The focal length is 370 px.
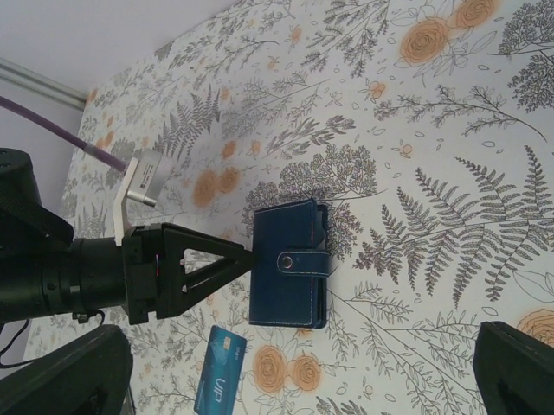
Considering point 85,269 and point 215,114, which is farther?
point 215,114

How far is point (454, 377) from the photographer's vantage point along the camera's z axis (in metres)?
0.223

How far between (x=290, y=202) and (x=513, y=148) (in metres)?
0.188

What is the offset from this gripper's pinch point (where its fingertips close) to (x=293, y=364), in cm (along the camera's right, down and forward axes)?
(0.6, 9.6, 21.2)

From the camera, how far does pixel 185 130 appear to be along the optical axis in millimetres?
511

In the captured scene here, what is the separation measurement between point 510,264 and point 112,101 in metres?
0.704

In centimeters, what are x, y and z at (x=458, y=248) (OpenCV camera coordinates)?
(12.1, 2.7, 24.0)

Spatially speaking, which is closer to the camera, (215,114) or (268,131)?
(268,131)

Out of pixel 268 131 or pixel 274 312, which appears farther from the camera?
pixel 268 131

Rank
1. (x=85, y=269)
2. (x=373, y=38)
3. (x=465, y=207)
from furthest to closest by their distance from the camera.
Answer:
(x=373, y=38)
(x=85, y=269)
(x=465, y=207)

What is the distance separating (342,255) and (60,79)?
0.747m

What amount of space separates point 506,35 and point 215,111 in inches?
12.85

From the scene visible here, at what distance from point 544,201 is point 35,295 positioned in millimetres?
347

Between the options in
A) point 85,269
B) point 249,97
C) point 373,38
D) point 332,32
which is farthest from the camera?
point 249,97

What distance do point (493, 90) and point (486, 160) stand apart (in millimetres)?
51

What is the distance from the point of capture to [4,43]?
0.674m

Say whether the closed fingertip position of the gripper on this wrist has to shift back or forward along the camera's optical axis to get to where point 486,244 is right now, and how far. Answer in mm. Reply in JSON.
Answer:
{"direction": "forward", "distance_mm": 135}

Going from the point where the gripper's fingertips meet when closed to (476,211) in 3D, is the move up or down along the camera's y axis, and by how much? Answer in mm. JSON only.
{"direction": "up", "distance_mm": 32}

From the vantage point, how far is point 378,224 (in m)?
0.284

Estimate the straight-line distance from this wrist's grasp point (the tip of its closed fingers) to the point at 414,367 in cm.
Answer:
18.4

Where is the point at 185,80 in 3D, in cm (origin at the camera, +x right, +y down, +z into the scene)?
(-13.1, -18.3, 54.4)

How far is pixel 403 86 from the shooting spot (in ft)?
0.978

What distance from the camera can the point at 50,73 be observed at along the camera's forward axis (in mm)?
755

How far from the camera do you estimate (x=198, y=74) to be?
0.523 m

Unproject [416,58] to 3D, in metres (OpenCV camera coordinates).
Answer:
(0.114, -0.122, 0.296)

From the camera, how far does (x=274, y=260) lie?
0.321 m

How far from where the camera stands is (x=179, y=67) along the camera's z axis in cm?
56.8
